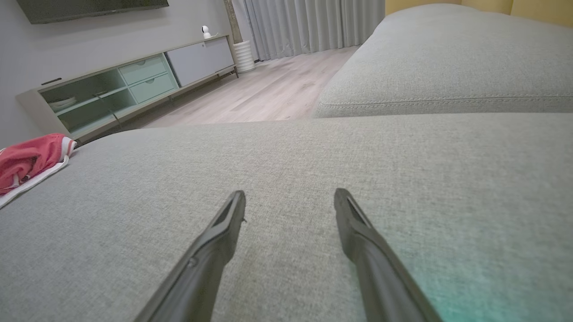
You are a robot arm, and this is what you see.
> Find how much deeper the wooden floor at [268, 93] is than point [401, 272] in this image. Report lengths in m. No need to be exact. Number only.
1.8
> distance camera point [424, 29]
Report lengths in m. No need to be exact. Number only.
0.7
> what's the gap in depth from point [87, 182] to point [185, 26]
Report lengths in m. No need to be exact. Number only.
2.2
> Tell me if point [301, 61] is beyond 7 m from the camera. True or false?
False
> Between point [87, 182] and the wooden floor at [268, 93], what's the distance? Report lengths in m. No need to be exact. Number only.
1.8
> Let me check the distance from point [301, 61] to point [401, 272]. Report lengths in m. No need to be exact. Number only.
3.2
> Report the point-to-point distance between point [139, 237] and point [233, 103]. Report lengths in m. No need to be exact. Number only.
1.9
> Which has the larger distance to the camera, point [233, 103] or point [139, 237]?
point [233, 103]
